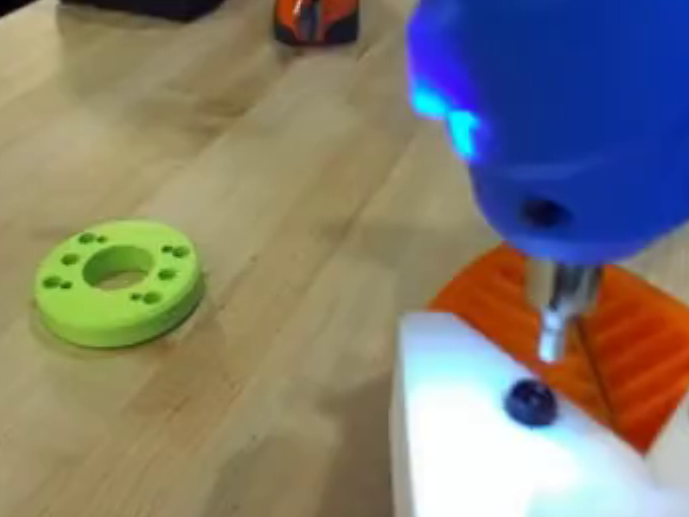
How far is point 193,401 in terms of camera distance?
36.1 cm

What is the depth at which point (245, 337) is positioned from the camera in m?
0.395

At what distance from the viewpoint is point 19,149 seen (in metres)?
0.539

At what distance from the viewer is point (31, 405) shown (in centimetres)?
35.9

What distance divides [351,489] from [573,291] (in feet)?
0.705

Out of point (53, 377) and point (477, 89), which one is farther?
point (53, 377)

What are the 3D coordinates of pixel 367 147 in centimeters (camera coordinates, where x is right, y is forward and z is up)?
(1.8, 54.7, 8.4)

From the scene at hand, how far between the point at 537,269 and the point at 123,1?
2.333ft

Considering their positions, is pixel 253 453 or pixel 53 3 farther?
pixel 53 3

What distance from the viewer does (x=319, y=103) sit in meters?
0.599

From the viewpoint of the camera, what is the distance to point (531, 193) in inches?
3.77

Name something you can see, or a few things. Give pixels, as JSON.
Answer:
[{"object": "white holder", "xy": [611, 463]}]

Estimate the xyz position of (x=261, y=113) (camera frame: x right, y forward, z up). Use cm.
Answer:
(-6.7, 58.6, 11.7)

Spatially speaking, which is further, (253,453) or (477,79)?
(253,453)

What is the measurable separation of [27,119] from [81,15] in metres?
0.215

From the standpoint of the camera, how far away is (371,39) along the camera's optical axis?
0.703m

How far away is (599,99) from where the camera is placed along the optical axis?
0.273 ft

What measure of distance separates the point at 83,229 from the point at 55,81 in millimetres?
222
